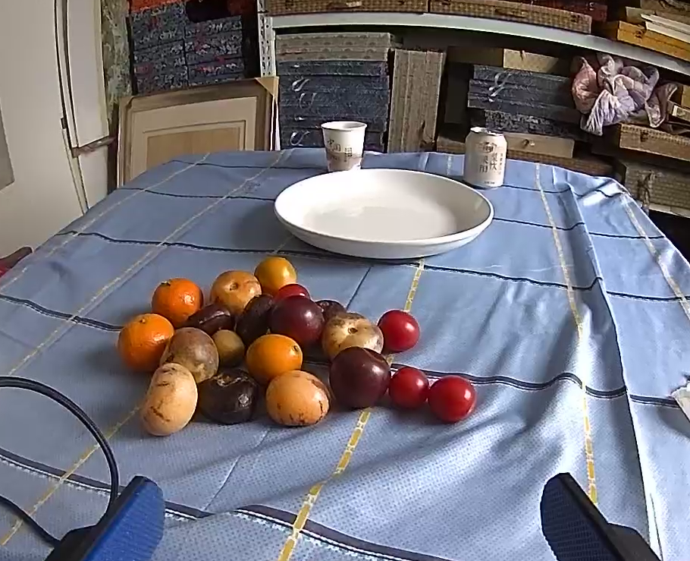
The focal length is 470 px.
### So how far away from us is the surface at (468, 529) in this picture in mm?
207 mm from the camera.

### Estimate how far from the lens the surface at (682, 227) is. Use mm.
Estimated at 1370 mm.

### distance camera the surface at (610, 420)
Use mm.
Somewhere near 279 mm.

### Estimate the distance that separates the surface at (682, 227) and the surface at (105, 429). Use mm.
About 1788 mm apart.

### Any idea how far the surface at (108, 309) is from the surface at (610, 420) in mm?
It comes to 451 mm.

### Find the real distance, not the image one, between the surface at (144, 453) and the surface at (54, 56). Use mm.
I'd say 1670 mm.

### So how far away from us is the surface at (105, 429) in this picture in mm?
It's 279 mm away.

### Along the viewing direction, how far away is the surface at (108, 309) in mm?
That's 423 mm.

